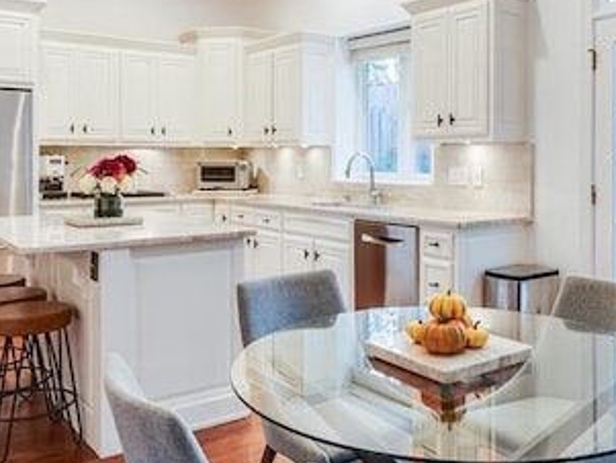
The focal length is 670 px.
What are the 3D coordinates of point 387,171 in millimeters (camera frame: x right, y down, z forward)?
(654, -497, 5365)

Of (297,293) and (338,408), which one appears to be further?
(297,293)

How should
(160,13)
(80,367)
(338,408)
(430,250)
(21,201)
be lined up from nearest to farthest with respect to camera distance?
(338,408) → (80,367) → (430,250) → (21,201) → (160,13)

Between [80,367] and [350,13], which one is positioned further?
[350,13]

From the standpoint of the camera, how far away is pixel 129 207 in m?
5.69

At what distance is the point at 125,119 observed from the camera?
6.05 m

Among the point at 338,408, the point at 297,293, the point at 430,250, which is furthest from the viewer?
the point at 430,250

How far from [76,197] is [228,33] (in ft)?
6.51

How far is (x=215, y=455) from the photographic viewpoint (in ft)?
10.1

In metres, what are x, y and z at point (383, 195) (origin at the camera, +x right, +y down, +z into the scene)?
(0.60, -0.29, 5.20)

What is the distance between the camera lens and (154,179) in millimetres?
6554

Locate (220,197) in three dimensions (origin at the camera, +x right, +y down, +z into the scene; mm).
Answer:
(-786, -323, 6158)

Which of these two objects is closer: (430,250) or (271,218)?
(430,250)

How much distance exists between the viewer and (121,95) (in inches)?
236

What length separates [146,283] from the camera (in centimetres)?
316

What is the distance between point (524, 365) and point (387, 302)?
2.36m

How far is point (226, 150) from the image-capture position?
22.7ft

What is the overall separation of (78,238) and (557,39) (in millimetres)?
2810

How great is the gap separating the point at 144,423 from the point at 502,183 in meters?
3.37

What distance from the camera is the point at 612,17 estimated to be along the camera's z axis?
135 inches

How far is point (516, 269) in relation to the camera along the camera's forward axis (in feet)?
12.6

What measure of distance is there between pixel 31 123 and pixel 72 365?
2516 mm

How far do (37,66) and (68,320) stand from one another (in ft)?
9.41
